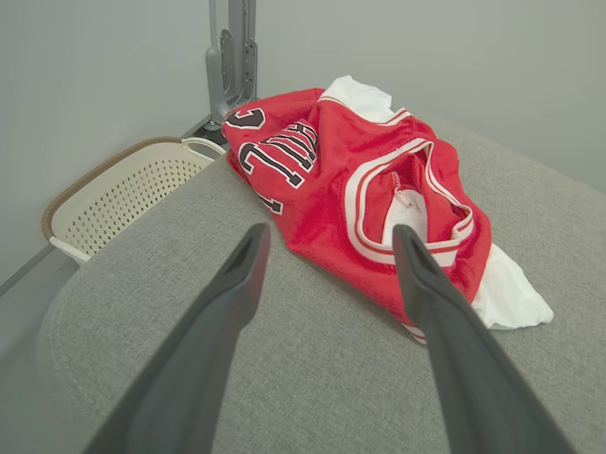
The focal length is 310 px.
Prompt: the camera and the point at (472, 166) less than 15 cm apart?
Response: no

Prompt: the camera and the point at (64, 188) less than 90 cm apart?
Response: yes

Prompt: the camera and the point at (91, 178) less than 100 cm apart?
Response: yes

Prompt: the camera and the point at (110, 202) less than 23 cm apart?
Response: no

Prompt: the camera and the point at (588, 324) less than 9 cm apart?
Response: no

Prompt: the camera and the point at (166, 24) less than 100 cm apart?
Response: yes

